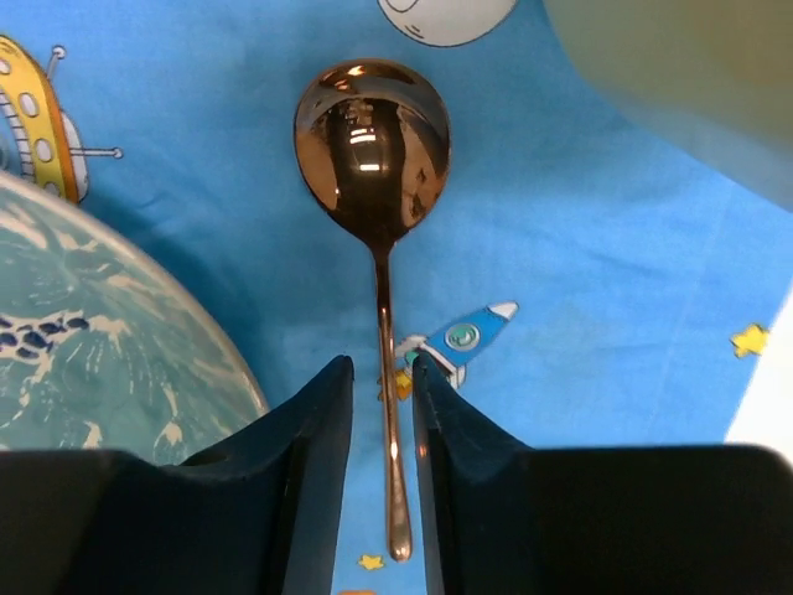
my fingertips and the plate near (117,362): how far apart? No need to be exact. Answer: It measures 9 centimetres.
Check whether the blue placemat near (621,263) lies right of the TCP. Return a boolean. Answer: true
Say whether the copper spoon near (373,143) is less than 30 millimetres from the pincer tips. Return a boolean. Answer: false
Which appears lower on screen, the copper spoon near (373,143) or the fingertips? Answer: In the photo, the fingertips appear lower than the copper spoon near (373,143).
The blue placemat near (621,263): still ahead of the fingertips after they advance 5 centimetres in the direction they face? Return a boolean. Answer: false
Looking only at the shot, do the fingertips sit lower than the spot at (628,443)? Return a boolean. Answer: False.
